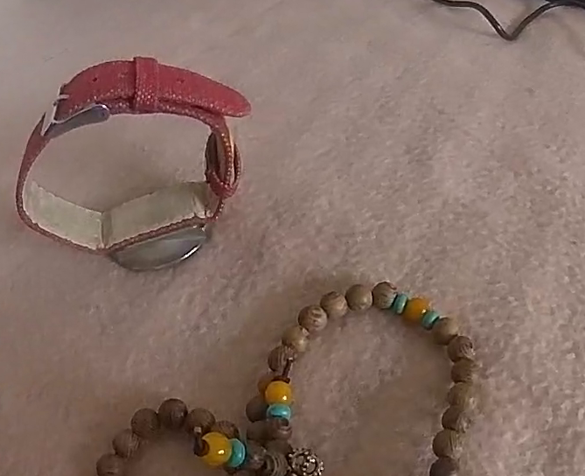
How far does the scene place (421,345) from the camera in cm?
12.6

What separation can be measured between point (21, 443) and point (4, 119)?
162 millimetres

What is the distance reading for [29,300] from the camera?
0.474 ft

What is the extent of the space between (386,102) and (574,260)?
92 mm

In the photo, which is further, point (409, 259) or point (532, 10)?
point (532, 10)

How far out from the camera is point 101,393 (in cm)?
12.2

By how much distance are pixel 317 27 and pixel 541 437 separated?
0.21 metres

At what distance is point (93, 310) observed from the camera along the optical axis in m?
0.14

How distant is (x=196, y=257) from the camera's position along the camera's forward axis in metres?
0.15

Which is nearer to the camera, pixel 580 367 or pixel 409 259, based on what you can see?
pixel 580 367

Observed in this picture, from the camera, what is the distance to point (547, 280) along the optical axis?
139mm

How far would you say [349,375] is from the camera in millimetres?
121

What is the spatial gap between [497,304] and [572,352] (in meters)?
0.02

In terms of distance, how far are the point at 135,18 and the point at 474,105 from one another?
186 millimetres

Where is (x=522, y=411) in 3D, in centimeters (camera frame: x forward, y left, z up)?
(11.2, -5.4, -3.8)

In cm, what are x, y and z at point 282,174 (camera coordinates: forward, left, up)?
(17.1, 0.3, 2.0)

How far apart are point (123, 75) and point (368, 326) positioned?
0.09 metres

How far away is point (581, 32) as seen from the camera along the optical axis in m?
0.26

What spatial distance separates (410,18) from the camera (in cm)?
25.5

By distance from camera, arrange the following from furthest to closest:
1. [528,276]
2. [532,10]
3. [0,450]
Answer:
[532,10]
[528,276]
[0,450]

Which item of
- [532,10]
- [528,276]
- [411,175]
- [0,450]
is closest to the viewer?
[0,450]

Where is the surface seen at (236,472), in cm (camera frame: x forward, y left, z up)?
(10.5, 1.2, -4.8)

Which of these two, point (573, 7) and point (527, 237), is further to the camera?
point (573, 7)
